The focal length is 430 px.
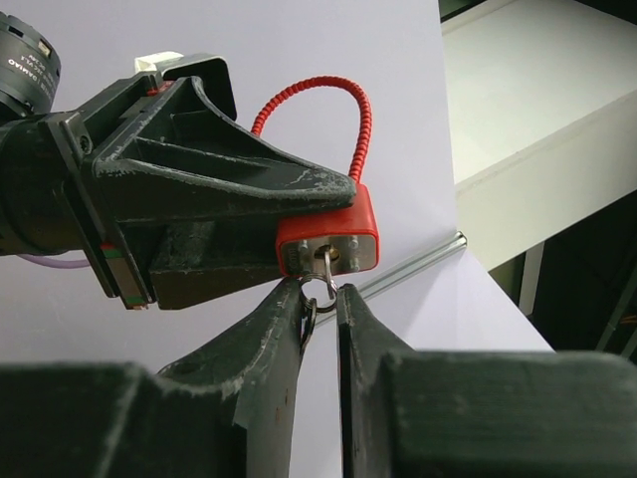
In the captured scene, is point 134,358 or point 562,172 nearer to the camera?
point 134,358

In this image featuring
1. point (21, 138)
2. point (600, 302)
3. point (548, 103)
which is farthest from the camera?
point (600, 302)

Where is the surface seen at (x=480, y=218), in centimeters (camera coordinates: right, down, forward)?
(54.6, -6.9, 141.4)

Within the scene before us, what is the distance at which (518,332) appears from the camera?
0.839 m

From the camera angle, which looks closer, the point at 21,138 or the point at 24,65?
the point at 21,138

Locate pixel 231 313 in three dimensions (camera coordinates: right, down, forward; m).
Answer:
(-0.175, 0.150, 0.875)

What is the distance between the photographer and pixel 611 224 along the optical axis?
2.245m

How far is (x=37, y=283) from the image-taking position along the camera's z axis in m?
0.661

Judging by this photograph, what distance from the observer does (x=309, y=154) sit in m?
0.681

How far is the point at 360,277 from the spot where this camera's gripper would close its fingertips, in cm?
81.7

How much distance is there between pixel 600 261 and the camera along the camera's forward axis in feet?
8.092

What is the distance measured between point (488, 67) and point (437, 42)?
1037mm

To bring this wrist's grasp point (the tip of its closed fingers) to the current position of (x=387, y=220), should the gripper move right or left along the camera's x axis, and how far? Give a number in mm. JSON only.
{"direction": "right", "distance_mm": 141}

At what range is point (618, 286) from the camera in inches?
95.43

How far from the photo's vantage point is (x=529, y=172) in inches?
53.18

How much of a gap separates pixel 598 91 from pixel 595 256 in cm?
152.5

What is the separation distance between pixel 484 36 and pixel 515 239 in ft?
2.629

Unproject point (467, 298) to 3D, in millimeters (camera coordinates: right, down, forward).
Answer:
(323, 128, 913)

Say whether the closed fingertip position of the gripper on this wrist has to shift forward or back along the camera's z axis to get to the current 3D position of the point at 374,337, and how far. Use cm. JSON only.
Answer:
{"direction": "back", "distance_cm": 6.0}

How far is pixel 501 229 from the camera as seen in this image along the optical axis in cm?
150.7

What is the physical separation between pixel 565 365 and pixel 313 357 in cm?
94.2

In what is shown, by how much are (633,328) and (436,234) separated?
237.6 centimetres

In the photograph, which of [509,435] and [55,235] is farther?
[55,235]

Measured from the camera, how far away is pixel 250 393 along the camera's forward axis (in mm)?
67

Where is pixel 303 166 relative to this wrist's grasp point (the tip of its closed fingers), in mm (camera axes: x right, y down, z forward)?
(-5, -43, 2)

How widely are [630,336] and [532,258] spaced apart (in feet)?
2.444

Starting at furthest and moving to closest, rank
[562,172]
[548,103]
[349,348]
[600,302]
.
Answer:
[600,302] > [562,172] > [548,103] > [349,348]
